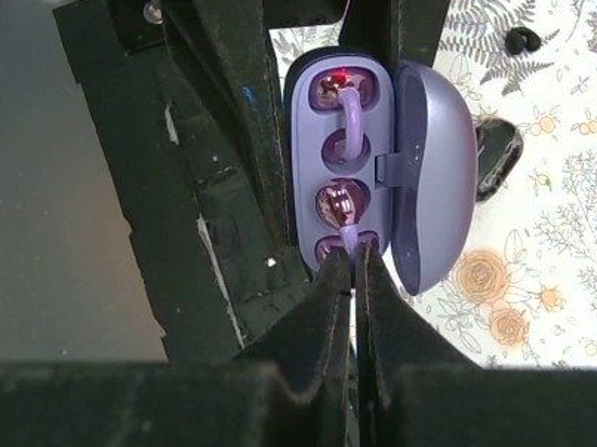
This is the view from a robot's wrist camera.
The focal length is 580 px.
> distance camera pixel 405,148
I'd say 5.7in.
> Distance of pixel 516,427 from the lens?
Roughly 1.2in from the viewpoint.
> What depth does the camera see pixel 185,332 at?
Maybe 17.6in.
